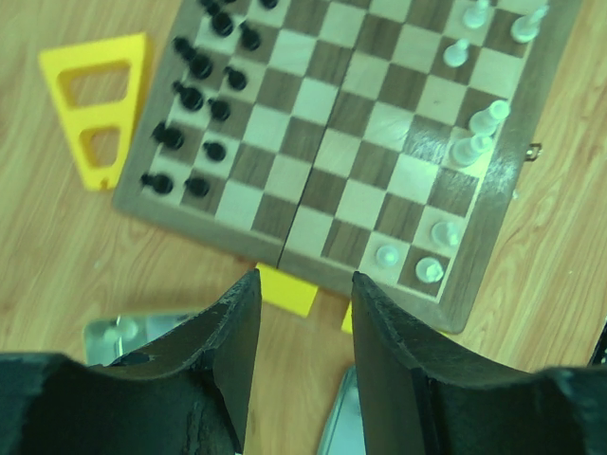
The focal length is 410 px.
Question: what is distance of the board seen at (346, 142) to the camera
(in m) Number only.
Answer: 0.306

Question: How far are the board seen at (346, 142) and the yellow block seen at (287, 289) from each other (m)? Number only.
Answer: 0.118

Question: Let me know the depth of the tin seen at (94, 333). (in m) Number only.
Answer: 0.303

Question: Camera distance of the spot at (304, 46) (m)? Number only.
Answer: 0.312

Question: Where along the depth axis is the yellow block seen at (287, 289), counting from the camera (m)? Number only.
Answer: 0.309

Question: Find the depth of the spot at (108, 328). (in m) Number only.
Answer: 0.305

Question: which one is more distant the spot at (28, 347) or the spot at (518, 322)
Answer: spot at (28, 347)

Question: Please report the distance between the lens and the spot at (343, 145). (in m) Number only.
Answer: 0.306

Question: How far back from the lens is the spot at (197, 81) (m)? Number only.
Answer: 0.321

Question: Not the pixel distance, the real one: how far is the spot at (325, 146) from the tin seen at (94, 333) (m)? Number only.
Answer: 0.220

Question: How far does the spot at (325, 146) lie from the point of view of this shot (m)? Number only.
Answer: 0.308

